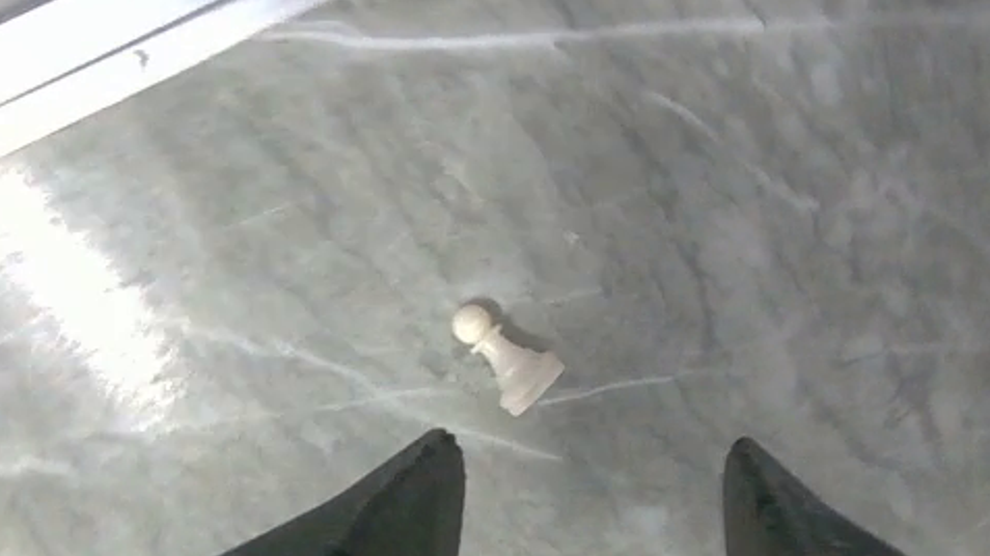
### left or right to line up w/ the pawn? Tell me briefly.
The answer is left.

### Ignoring left-right and up-down, how far ahead of the fingers along the gripper's pointing direction is the pawn in mm? Tell me briefly.
38 mm in the pointing direction.

